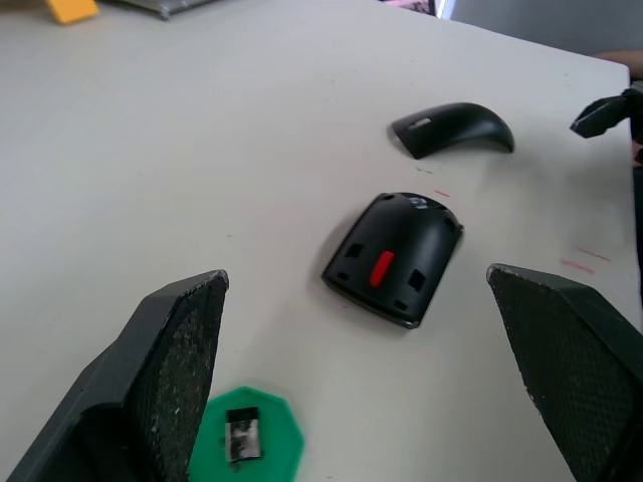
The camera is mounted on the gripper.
- How far into the scene is the green octagonal disc seen at 281,437, counting from the camera? Answer in a sentence.
- The depth is 6.2 inches.
- How much distance separates the camera from point 550,345? Tell me briefly.
- Estimated at 3.0 inches.
- What's the camera's distance to point 614,367? Answer in a sentence.
- It's about 2.4 inches away.
- closest to cam between point 557,251 and point 379,261? Tell me briefly.
- Point 379,261.
- Estimate the camera's range to point 526,350. Tell me briefly.
- Estimated at 3.4 inches.
- camera to point 221,422 distance pls
Tell me briefly.
- 6.2 inches.
- What's the range from the camera to point 326,264? Answer in a sentence.
- I'd say 9.1 inches.
